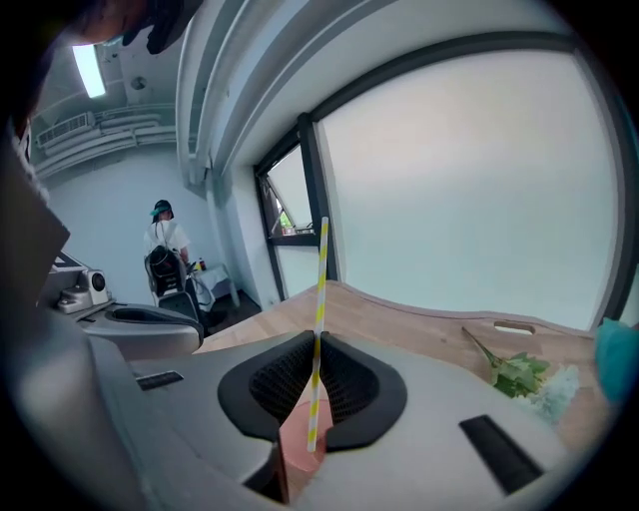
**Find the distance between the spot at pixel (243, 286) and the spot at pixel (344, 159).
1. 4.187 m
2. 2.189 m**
2. 2.189 m

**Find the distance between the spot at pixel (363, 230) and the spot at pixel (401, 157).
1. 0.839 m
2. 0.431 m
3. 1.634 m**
2. 0.431 m

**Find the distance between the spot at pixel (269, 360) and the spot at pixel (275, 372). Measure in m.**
0.007 m

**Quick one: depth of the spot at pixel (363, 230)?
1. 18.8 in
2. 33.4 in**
2. 33.4 in

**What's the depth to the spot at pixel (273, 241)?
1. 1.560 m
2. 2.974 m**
1. 1.560 m

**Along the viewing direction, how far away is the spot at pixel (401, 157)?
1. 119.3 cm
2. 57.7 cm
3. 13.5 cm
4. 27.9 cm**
2. 57.7 cm

